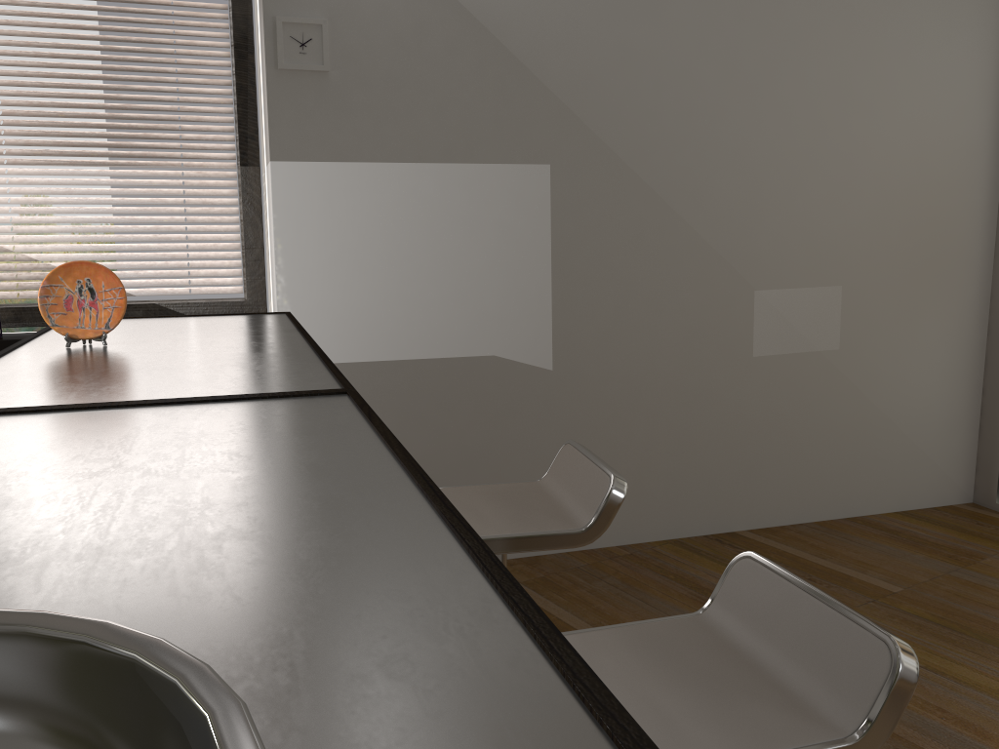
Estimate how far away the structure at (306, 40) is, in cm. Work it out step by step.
Endpoints: (302, 18), (302, 70)
Real size ~ 18.7 cm
Apparent size = 70 - 18 = 52 px
Focal length ~ 870 px
Depth = focal length * real size / apparent size = 870 * 18.7 / 52 = 312.9 cm
